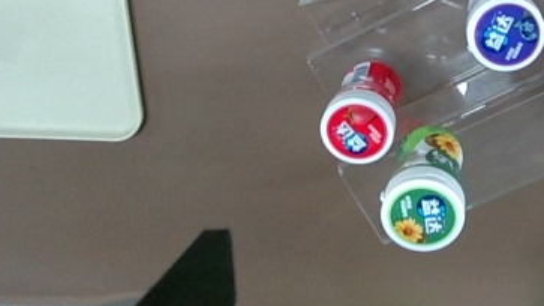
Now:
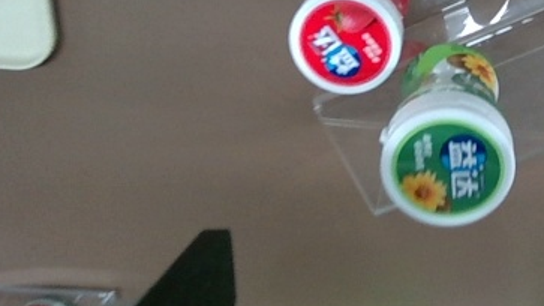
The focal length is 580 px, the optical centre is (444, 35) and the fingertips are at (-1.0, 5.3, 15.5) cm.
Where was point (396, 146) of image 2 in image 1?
[389, 203]
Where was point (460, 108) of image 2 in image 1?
[428, 179]
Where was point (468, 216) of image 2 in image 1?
[438, 244]
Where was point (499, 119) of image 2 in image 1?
[454, 183]
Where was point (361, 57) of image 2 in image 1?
[368, 140]
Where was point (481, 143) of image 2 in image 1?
[442, 199]
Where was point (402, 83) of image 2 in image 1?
[397, 154]
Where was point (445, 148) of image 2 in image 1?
[419, 203]
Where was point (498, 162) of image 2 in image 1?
[453, 211]
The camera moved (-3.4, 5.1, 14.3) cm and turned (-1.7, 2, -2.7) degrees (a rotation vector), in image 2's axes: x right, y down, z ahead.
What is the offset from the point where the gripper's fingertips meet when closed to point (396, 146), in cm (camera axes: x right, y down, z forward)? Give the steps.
Same point in image 1: (389, 203)
Lens distortion: small
Without the rotation = (389, 203) rotated by (1.7, -2, 2.7) degrees = (362, 182)
Disparity in y = 182 - 146 = 36 px
Pixels from centre = 182 - 35 = 147 px
Depth = (focal length * move down - pixels from centre * move ahead) / disparity = (580 * 5.1 - 147 * 14.3) / 36 = (2958 - 2102.1) / 36 = 855.9 / 36 = 23.8 cm
Right of the camera = (x - centre x) * depth / focal length = (396 - 444) * 23.8 / 580 = -2.0 cm
Down from the camera = (y - centre y) * depth / focal length = (146 - 35) * 23.8 / 580 = 4.6 cm
Offset = (right, down, depth) - fingertips = (-2.0, 4.6, 23.8) - (-1.0, 5.3, 15.5) = (-1.0, -0.7, 8.3) cm
Between the fingers? no
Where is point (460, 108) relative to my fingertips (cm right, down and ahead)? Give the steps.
Same point in image 1: (428, 179)
Lens distortion: small
Without the rotation = (428, 179) rotated by (1.7, -2, 2.7) degrees = (402, 160)
Disparity in x = 402 - 460 = -58 px
Pixels from centre = 402 - 444 = -42 px
Depth = (focal length * move right - pixels from centre * move ahead) / disparity = (580 * (-3.4) - (-42) * 14.3) / (-58) = (-1972 - (-600.6)) / (-58) = -1371.4 / (-58) = 23.6 cm
Right of the camera = (x - centre x) * depth / focal length = (460 - 444) * 23.6 / 580 = 0.7 cm
Down from the camera = (y - centre y) * depth / focal length = (108 - 35) * 23.6 / 580 = 3.0 cm
Offset = (right, down, depth) - fingertips = (0.7, 3.0, 23.6) - (-1.0, 5.3, 15.5) = (1.7, -2.3, 8.1) cm
Between the fingers? no
